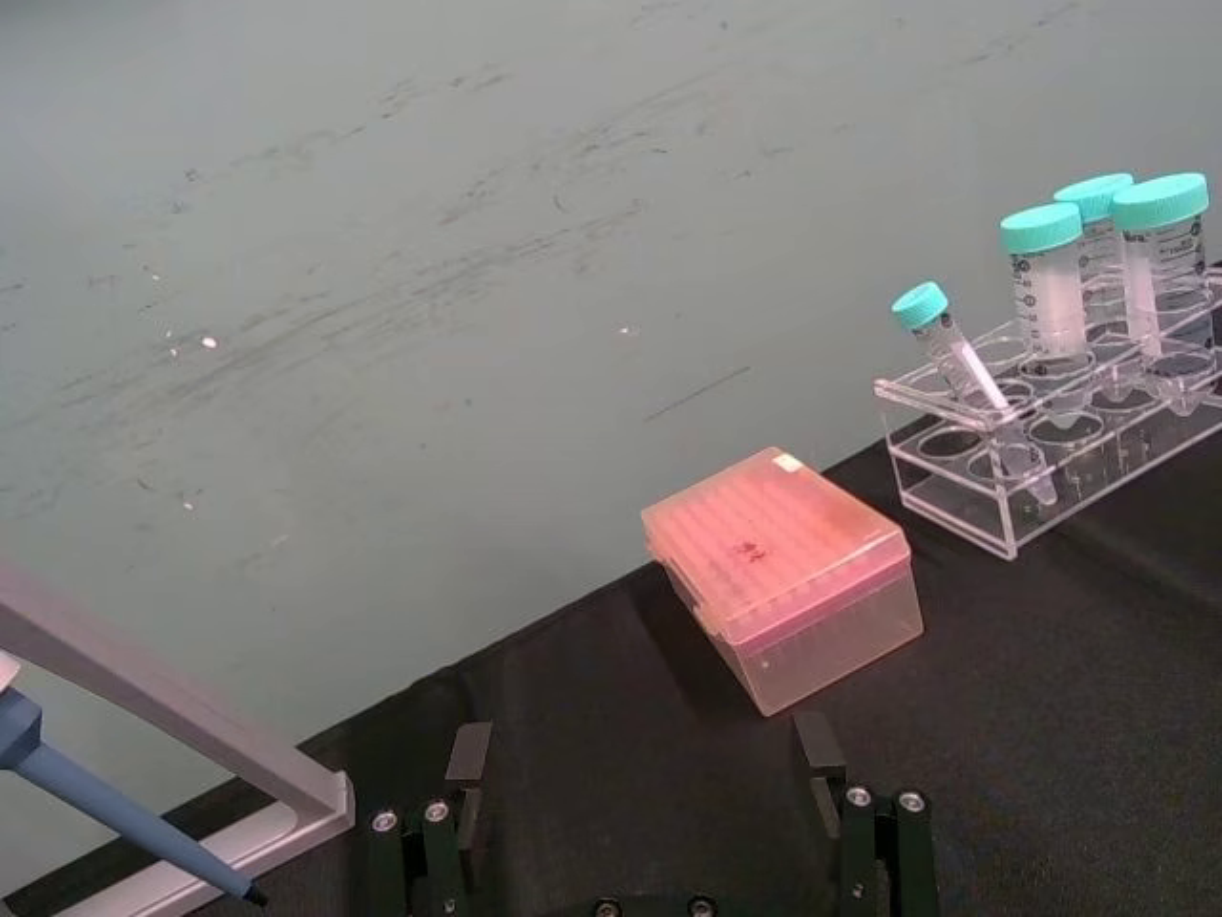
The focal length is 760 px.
The real width of the box is roughly nine centimetres.
The distance between the camera and the box comes out to thirty centimetres.
